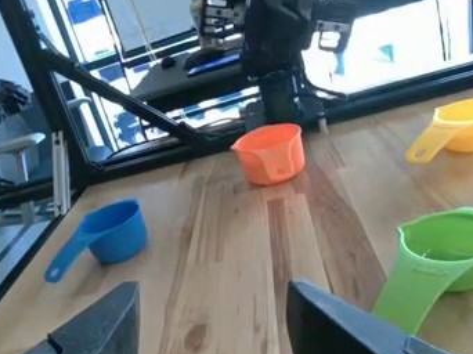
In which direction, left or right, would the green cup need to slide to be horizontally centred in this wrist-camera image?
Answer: Left
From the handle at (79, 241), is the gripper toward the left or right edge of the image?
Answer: Right
